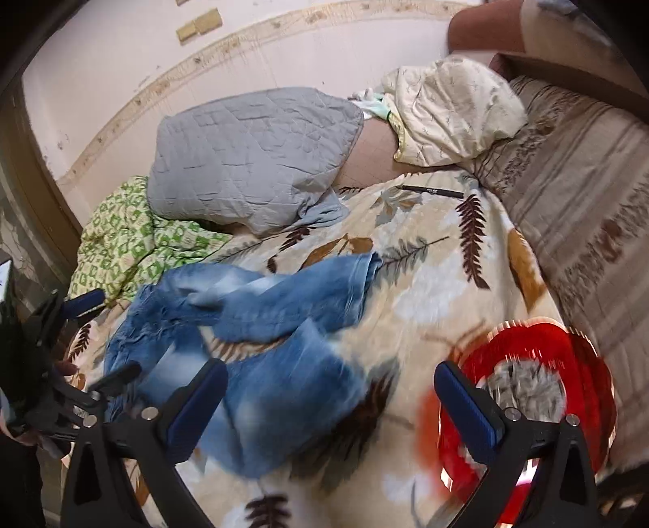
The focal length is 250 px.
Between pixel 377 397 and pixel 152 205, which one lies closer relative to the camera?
pixel 377 397

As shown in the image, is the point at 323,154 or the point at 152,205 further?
the point at 152,205

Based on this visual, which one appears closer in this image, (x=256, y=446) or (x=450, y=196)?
(x=256, y=446)

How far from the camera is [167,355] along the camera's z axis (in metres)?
0.309

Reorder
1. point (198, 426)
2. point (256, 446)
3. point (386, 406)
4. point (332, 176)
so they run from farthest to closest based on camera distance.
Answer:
point (332, 176)
point (386, 406)
point (256, 446)
point (198, 426)

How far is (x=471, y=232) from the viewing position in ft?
1.195

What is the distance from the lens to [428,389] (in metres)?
0.234

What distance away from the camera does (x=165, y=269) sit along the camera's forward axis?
1.779 ft

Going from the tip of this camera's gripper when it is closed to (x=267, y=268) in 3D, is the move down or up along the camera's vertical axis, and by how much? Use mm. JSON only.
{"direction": "up", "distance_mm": 69}

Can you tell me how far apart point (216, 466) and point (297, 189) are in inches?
19.38

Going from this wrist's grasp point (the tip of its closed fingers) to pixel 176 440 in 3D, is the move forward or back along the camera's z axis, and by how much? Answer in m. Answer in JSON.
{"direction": "back", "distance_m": 0.069}

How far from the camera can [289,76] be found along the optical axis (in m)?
0.607

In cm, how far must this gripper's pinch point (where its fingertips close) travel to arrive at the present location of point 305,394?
12.4

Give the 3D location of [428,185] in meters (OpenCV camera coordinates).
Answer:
(0.226, -0.227, 0.500)

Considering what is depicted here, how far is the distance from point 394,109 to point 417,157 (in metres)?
0.143

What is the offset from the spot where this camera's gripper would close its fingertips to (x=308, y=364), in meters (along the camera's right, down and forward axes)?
(-0.022, 0.041, 0.109)

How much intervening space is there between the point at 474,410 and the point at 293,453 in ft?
0.642

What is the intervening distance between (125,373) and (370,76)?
952 millimetres

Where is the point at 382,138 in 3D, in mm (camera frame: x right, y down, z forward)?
(132, -363, 527)

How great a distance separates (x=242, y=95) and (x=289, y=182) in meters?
0.313

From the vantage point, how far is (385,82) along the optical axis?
20.79 inches

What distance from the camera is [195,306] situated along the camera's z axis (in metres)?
0.392

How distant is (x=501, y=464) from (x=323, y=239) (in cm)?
44.1

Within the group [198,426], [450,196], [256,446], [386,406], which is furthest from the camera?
[450,196]

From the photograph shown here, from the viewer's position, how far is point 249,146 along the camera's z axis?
18.35 inches

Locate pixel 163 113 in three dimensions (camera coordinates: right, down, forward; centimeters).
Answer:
(-63.3, -66.0, 62.2)

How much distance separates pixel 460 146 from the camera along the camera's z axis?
0.450 metres
